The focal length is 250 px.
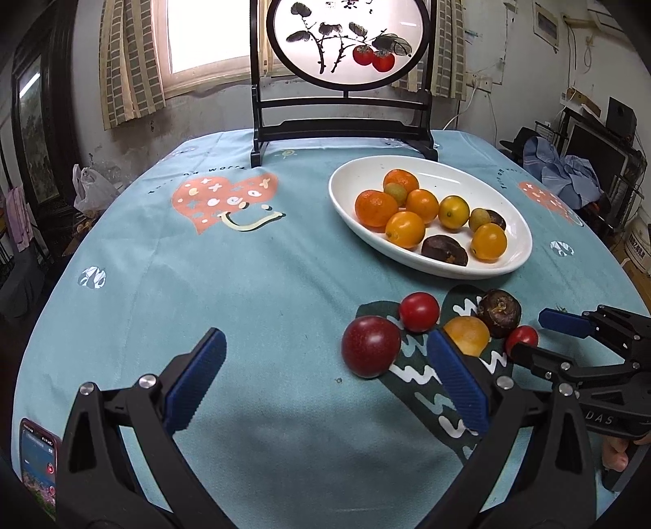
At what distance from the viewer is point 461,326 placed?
14.6 centimetres

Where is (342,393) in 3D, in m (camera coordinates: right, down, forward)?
(0.011, 0.086, 0.143)

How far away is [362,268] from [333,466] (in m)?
0.161

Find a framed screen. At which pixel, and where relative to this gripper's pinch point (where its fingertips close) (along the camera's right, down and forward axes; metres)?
(346,45), offset (0.039, -0.425, 0.204)

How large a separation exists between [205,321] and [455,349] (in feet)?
0.568

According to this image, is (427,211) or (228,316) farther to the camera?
(427,211)

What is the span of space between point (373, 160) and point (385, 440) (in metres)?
0.343

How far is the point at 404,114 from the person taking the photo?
96.9 cm

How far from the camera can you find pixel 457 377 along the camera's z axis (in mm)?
77

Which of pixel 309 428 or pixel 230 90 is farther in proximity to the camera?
pixel 230 90

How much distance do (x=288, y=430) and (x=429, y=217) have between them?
236mm

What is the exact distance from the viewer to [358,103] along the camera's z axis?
1.356ft

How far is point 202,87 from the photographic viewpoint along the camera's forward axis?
798 millimetres

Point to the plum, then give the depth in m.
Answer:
(371,346), 0.136 m

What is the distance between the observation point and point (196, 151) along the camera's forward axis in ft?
1.575

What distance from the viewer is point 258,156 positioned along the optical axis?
399 millimetres

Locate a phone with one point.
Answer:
(39,464)

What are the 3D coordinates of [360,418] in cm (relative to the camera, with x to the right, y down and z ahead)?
(2.2, 9.9, 13.0)

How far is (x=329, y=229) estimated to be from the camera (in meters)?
0.262

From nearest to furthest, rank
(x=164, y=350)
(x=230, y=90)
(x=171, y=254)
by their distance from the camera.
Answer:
(x=164, y=350) → (x=171, y=254) → (x=230, y=90)
